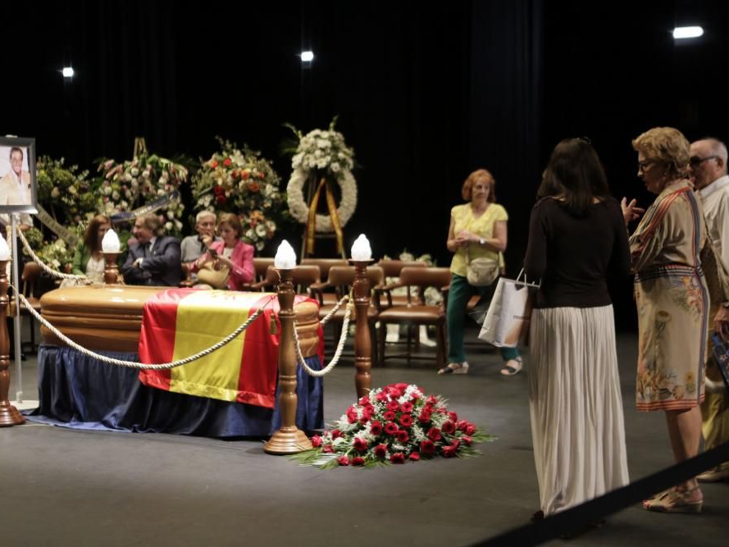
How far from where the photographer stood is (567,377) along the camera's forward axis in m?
3.56

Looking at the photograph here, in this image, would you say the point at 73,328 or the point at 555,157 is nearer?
the point at 555,157

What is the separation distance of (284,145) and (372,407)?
6.07m

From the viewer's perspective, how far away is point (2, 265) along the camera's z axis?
5.64 meters

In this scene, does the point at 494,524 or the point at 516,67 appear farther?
the point at 516,67

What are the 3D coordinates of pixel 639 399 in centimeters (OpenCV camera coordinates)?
(104, 48, 387)

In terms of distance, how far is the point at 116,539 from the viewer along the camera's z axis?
3672 mm

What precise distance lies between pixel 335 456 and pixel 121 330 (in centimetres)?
153

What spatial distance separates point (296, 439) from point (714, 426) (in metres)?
1.94

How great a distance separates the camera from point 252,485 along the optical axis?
4.41 metres

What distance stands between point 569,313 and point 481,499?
100 centimetres

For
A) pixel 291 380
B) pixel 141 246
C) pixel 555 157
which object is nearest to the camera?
pixel 555 157

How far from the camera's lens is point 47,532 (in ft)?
12.4

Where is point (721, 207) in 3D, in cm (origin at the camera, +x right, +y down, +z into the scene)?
(152, -28, 435)

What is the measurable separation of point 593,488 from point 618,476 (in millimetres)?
117

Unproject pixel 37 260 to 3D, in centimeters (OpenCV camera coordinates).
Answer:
(-220, -9, 693)

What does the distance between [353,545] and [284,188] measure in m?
8.48

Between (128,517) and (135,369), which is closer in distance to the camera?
(128,517)

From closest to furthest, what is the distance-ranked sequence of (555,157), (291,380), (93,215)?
(555,157)
(291,380)
(93,215)

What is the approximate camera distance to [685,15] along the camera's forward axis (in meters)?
9.17

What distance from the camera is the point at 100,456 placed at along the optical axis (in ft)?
16.4

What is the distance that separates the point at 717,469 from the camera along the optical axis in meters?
4.38

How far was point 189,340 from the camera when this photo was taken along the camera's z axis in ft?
17.6
